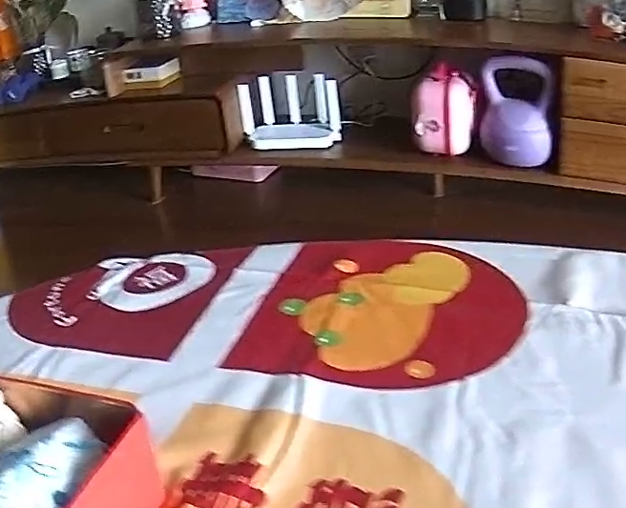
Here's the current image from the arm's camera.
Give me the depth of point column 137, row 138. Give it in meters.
~1.93 metres.
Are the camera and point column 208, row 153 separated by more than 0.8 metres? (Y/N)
Y.
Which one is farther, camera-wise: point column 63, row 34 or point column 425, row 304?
Point column 63, row 34.
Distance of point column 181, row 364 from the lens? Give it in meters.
~0.51 metres.
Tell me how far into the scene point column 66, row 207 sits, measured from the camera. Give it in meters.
~2.10 metres.
